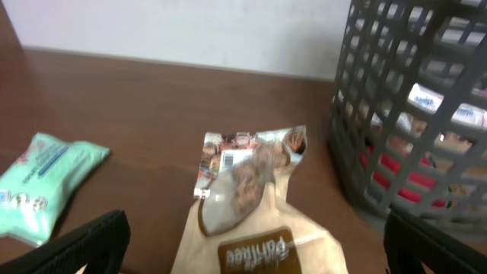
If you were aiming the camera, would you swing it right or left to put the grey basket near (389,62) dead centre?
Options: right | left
right
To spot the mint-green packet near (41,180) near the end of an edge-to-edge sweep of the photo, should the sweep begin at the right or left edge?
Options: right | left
right
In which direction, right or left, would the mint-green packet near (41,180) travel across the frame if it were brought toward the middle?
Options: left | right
right
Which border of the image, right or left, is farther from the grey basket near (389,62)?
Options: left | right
left
